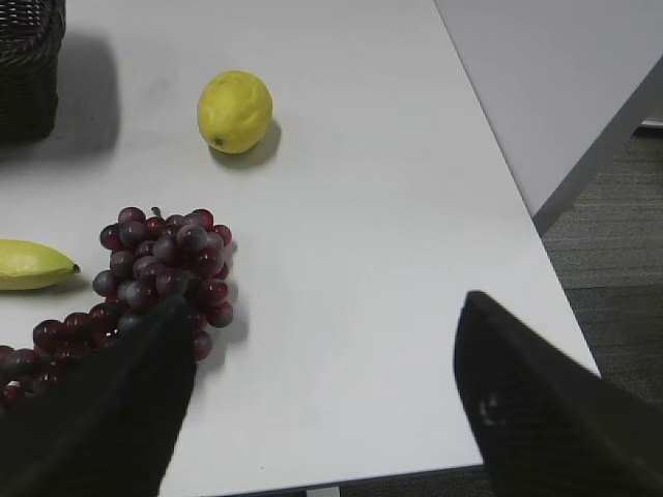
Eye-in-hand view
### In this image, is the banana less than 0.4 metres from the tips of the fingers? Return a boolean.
True

